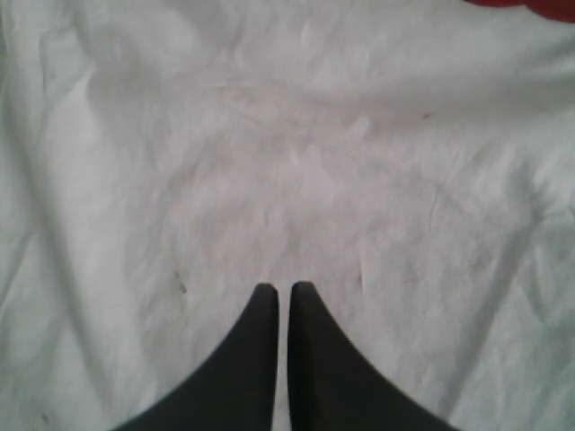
the spot at [34, 335] vs the spot at [414, 279] nearer: the spot at [414, 279]
distance camera to the spot at [230, 313]: 223 millimetres
deeper object, the spot at [517, 132] vs the spot at [242, 16]: the spot at [242, 16]
lens-to-spot at [395, 114] distance: 212 millimetres
range to the spot at [514, 72]: 200 millimetres
